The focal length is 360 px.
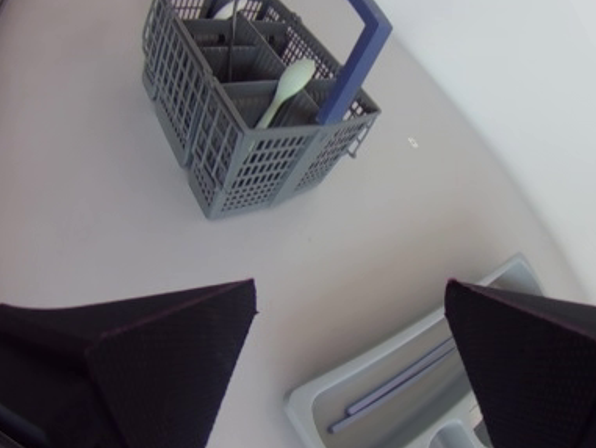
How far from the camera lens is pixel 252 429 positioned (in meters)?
0.23

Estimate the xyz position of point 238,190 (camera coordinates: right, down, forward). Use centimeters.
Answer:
(-4.9, -2.7, 29.0)

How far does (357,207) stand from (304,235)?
8.7cm

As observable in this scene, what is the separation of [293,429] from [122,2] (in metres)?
0.60

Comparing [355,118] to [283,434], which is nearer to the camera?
[283,434]

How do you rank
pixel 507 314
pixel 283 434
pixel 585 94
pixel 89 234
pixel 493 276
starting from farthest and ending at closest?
pixel 585 94
pixel 493 276
pixel 89 234
pixel 283 434
pixel 507 314

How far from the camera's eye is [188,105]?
0.27 metres

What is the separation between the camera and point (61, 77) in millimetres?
317

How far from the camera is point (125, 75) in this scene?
36.1 centimetres

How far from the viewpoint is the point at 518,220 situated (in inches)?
22.43

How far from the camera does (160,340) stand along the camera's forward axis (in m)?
0.06

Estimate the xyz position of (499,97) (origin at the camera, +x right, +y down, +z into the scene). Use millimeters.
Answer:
(431, -272, 645)

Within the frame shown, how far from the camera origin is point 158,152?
330 mm

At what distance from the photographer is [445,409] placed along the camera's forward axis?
25.6 cm

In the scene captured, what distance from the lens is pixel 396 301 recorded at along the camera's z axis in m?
0.35

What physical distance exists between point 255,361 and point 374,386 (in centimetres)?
10.7

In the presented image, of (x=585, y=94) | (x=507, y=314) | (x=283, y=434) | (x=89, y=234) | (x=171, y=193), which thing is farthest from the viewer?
(x=585, y=94)

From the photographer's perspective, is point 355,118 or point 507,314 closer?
point 507,314

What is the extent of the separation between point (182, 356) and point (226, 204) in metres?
0.24

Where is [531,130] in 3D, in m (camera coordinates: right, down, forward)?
(0.480, -0.190, 0.606)

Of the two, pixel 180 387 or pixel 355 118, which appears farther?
pixel 355 118

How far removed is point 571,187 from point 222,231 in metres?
0.66

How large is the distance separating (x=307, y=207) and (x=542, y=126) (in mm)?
559
